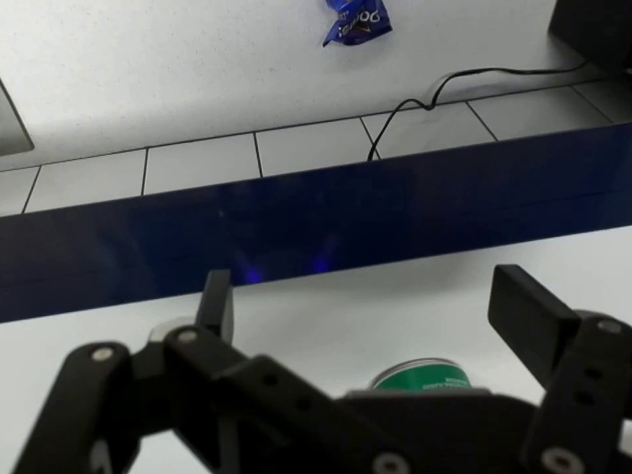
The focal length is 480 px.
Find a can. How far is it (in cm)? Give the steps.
Location: (425, 378)
Edges: (374, 377), (465, 373)
Size in pixels = sqrt((465 - 374)**2 + (377 - 373)**2) = 91 px
Real size ~ 4.9 cm
Depth = focal length * real size / size in pixels = 480 * 4.9 / 91 = 25.8 cm
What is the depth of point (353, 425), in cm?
7.7
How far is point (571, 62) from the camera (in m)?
0.879
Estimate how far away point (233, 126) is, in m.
0.888
